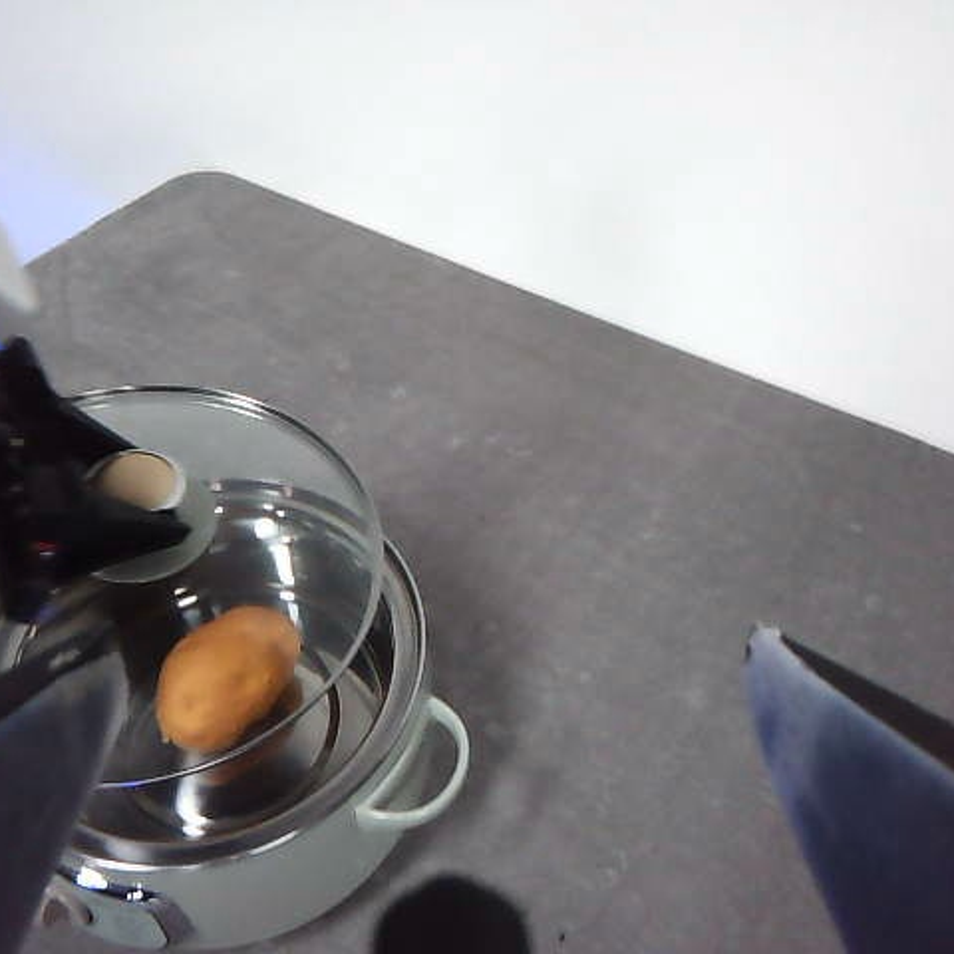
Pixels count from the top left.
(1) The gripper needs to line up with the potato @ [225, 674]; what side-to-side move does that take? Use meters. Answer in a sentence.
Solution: Laterally, the potato @ [225, 674] lies away from the gripper tips by 0.118 meters left.
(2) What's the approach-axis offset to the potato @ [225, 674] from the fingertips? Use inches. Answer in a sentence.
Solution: Ignoring sideways offset, the potato @ [225, 674] is ahead of the fingertips along the approach axis by 12.4 inches.
